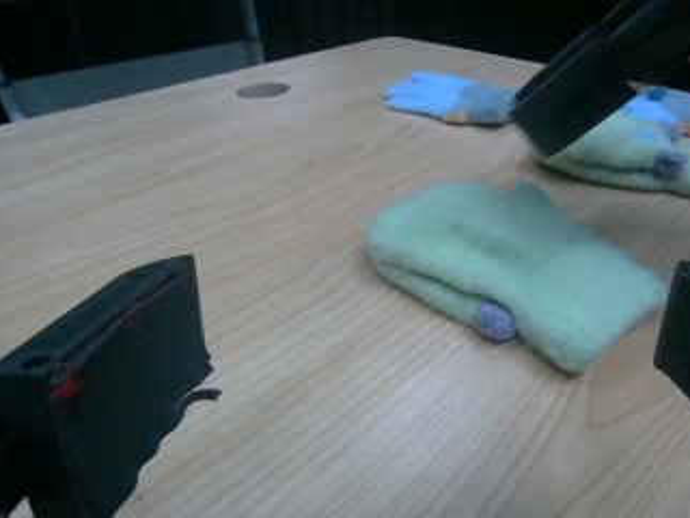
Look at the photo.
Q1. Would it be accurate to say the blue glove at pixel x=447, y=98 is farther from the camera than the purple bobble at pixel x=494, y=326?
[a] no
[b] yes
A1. [b] yes

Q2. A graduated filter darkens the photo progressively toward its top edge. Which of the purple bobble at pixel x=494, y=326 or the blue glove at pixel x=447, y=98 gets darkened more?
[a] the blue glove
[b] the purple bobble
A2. [a] the blue glove

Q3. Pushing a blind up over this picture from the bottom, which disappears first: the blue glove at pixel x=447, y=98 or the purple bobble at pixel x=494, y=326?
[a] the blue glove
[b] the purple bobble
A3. [b] the purple bobble

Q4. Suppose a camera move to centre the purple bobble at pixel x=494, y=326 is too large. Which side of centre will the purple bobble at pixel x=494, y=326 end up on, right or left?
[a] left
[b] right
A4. [a] left

